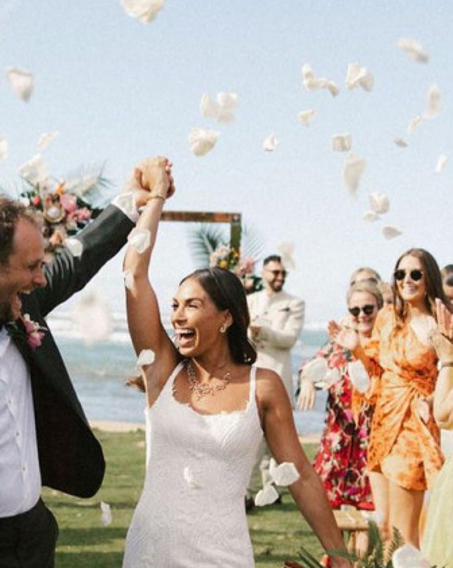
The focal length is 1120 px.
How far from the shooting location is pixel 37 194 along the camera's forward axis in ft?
16.0

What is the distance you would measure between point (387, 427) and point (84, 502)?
6684 mm

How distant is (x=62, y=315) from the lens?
436 cm

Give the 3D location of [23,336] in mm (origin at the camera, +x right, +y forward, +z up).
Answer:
(-713, 3909, -183)

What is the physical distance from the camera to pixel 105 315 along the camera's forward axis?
429 centimetres

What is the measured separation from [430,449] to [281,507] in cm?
598

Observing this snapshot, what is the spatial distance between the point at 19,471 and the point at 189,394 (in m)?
0.88

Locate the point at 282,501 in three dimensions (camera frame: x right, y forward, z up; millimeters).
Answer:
(697, 13710, -2674)

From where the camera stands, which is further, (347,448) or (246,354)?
(347,448)

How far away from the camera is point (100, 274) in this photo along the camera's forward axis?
4698mm

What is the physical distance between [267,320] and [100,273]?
8.09 metres

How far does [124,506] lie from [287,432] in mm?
8996

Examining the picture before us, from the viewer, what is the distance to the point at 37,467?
12.9 feet

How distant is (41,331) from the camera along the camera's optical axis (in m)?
4.02

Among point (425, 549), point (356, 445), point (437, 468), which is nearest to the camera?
point (425, 549)

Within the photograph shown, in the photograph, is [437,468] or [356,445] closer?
[437,468]

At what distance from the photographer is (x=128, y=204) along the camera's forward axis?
4614 millimetres

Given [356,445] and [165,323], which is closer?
[165,323]

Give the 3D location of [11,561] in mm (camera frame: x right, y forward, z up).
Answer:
(-721, 3650, -930)

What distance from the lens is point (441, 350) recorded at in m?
7.43

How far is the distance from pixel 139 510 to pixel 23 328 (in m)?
0.91

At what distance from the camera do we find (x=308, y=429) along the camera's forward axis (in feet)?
102

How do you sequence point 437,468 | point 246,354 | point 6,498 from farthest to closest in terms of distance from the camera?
point 437,468 → point 246,354 → point 6,498
